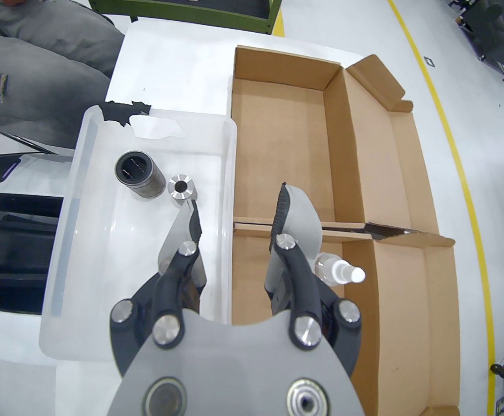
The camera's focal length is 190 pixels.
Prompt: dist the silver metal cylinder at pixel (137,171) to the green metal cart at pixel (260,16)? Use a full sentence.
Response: The silver metal cylinder at pixel (137,171) and the green metal cart at pixel (260,16) are 0.823 m apart.

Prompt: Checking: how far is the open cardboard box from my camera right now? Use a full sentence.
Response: Measured from the camera, the open cardboard box is 0.331 m away.

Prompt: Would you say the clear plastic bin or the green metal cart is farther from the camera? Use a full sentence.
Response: Given the clear plastic bin and the green metal cart, the farther one from the lens is the green metal cart.

